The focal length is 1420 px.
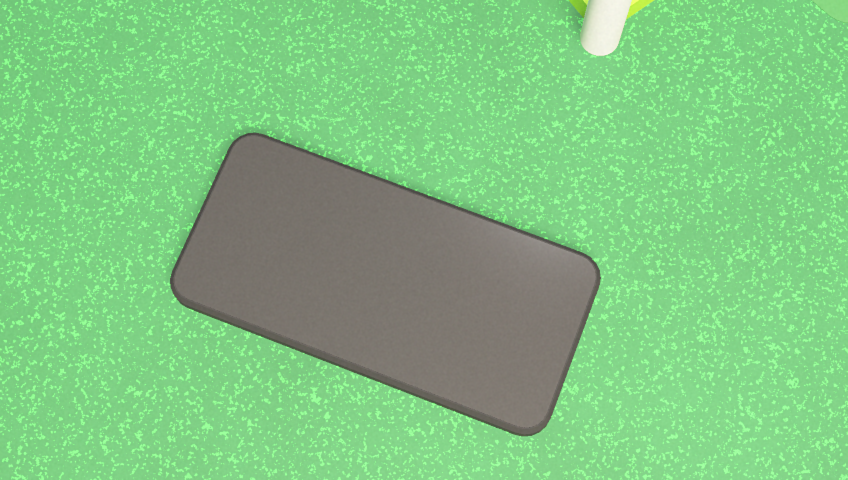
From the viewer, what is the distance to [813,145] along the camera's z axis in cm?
52.9

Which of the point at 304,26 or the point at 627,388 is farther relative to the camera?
the point at 304,26

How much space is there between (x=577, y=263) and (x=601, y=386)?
0.04 m

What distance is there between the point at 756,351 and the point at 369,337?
0.14m

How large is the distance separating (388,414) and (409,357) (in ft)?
0.07

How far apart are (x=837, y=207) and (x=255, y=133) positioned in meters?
0.21

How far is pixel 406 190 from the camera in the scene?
1.691ft

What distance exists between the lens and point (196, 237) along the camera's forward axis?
1.673ft

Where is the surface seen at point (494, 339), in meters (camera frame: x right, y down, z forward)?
(0.025, 0.035, 0.499)

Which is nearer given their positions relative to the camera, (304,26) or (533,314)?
(533,314)

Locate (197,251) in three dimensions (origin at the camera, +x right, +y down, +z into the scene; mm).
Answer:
(-81, 4, 508)

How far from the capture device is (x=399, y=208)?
20.20 inches

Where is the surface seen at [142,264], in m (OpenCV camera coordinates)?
(-0.102, 0.009, 0.516)

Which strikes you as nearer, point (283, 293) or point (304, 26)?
point (283, 293)

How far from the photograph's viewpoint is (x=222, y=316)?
0.50m

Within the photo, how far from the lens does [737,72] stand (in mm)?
538

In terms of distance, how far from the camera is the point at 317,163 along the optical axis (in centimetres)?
51.8

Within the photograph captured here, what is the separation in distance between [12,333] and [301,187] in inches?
4.54

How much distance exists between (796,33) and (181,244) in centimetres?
24.5

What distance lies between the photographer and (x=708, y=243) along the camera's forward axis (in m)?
0.52

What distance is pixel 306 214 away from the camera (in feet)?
1.68
